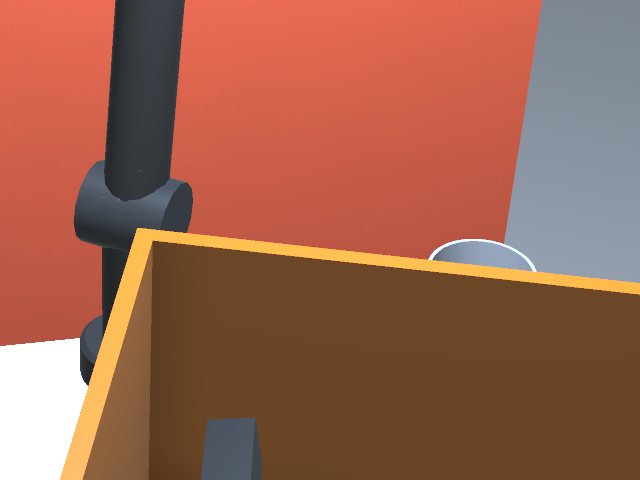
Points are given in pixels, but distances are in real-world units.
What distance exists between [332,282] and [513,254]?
28.3cm

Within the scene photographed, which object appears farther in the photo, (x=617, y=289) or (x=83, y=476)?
(x=617, y=289)

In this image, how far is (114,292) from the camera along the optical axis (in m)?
1.333

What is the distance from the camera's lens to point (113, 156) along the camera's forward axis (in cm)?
127.5

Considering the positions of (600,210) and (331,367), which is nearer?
(331,367)

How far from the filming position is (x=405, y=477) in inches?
49.99

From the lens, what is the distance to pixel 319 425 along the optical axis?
1.249 meters

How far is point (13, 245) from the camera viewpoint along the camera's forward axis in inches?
65.53

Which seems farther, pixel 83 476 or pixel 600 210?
pixel 600 210

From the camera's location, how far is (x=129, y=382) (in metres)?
1.135

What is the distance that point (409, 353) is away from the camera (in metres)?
1.205

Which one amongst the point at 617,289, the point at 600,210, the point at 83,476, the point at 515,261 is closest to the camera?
the point at 83,476

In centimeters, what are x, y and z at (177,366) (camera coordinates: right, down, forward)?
(-9.7, 8.6, 123.1)

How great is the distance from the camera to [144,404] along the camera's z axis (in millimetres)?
1223

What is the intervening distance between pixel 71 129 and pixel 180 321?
17.56 inches

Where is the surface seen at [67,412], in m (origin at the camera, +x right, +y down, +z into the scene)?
(-0.191, 0.130, 1.359)

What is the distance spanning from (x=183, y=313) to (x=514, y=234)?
1.788 metres

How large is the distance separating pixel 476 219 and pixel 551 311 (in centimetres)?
61.2

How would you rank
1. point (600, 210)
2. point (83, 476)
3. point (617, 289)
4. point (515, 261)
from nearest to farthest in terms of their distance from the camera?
1. point (83, 476)
2. point (617, 289)
3. point (515, 261)
4. point (600, 210)

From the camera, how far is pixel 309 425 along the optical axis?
4.102 feet

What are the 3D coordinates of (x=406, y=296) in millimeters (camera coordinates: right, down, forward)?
(57, 37, 1178)

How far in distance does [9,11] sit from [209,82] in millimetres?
194

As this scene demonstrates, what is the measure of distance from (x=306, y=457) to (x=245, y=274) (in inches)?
6.38
